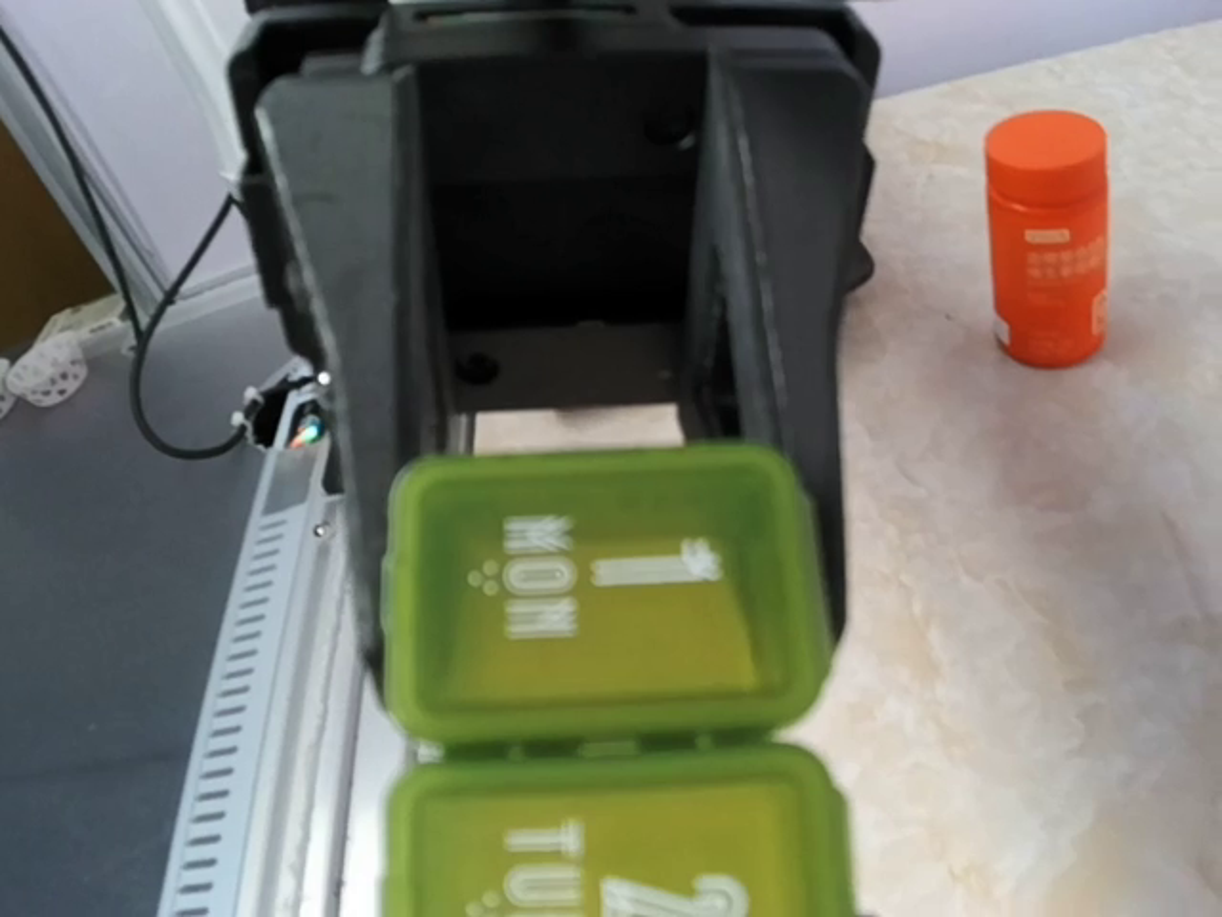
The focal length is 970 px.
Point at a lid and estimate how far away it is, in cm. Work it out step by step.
Location: (583, 593)
Edges: (385, 605), (822, 583)
Size in pixels = sqrt((822 - 385)^2 + (605 - 583)^2) = 438 px
True size ≈ 3.9 cm
Depth = focal length * true size / size in pixels = 970 * 3.9 / 438 = 8.6 cm
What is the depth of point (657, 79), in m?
0.127
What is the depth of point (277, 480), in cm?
54.5
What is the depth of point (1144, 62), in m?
0.595
